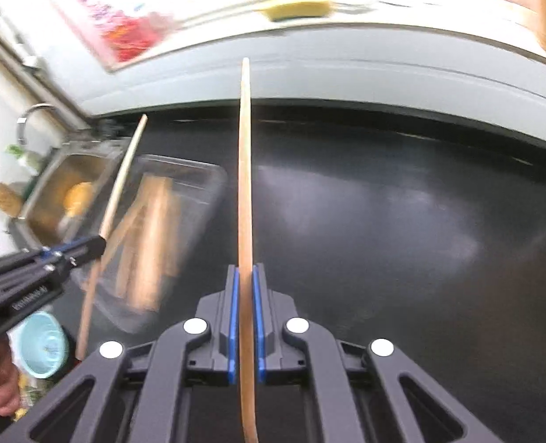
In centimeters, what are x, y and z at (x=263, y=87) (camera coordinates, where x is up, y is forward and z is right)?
(22.8, 42.0, -1.2)

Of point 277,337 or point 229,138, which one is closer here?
point 277,337

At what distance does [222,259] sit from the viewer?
36.7 centimetres

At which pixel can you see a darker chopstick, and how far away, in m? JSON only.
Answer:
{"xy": [245, 183], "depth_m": 0.148}

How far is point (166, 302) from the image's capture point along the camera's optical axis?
0.359 metres

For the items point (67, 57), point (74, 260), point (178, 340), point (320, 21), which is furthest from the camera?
point (67, 57)

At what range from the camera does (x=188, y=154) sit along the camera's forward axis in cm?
49.7

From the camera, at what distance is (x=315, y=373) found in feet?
0.199

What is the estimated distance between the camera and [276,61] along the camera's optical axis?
0.360 m

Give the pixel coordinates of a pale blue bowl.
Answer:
(43,344)

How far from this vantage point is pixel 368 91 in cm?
34.9

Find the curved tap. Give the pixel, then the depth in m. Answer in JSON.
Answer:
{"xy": [21, 132], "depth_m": 0.483}

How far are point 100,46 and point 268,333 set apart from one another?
2.184 feet

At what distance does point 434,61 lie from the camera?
0.253 meters

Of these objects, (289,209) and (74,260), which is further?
(289,209)

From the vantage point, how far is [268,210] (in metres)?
0.382

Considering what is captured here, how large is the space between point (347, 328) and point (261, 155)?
295 millimetres

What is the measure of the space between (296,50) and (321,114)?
0.115 metres

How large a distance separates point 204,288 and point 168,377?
0.311m

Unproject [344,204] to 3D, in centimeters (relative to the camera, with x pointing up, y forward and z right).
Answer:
(2.2, 35.1, 9.6)
